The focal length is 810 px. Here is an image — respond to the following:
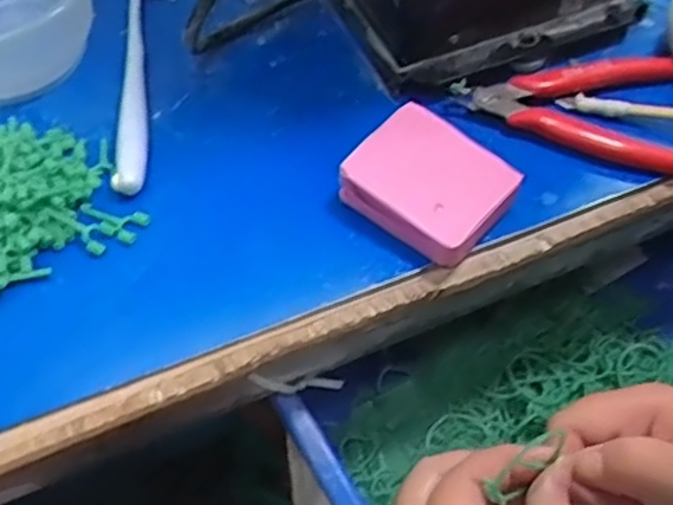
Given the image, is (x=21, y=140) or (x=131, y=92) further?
(x=131, y=92)

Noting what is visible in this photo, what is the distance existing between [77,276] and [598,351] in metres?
0.296

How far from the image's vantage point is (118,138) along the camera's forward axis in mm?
432

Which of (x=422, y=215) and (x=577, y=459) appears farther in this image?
(x=422, y=215)

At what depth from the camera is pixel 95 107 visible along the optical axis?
1.479ft

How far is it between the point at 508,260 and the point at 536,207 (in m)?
0.032

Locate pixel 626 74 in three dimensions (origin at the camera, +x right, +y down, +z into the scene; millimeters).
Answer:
(156, -96, 442)

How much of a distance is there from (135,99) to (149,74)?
0.026 meters

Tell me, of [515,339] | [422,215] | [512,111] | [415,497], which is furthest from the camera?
[515,339]

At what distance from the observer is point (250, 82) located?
1.542 feet

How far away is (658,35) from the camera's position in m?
0.469

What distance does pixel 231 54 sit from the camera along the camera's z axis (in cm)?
47.7

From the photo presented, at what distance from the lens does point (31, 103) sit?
460mm

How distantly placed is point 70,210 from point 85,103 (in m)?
0.080

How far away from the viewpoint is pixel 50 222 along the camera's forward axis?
0.392 meters

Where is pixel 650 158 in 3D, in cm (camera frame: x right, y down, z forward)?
(15.6, -4.6, 40.7)

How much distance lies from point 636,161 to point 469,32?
11.4 cm

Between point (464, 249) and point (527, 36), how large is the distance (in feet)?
0.486

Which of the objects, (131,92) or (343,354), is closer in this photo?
(343,354)

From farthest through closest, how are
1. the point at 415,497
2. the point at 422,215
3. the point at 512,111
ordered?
the point at 512,111, the point at 422,215, the point at 415,497

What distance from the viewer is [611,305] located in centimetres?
50.9

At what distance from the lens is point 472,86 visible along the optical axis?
434mm

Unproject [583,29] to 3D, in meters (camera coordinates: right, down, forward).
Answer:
(0.137, -0.124, 0.456)
